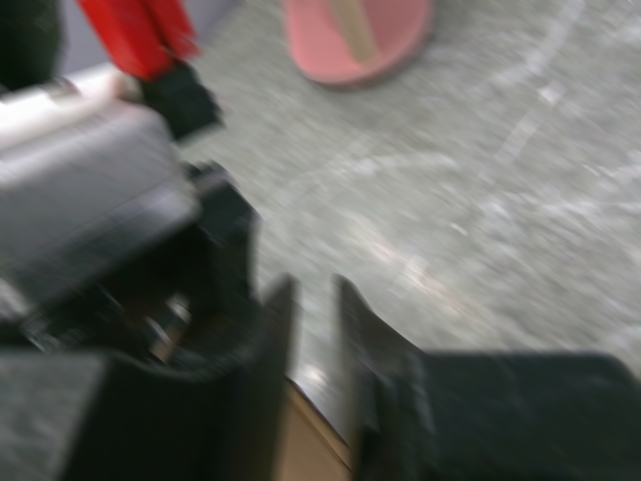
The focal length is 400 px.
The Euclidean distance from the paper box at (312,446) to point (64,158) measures 13.9 cm.
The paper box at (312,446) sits 15.8 cm from the camera.
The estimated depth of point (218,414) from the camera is 6.1 cm.
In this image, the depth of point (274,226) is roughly 44.2 cm.
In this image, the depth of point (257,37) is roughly 58.5 cm.
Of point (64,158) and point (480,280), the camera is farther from point (480,280).
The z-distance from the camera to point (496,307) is 32.6 cm.
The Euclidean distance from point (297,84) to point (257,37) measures 13.8 cm.
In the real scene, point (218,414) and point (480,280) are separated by 31.6 cm, point to point.
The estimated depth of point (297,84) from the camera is 51.4 cm.
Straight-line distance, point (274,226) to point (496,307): 24.1 cm.
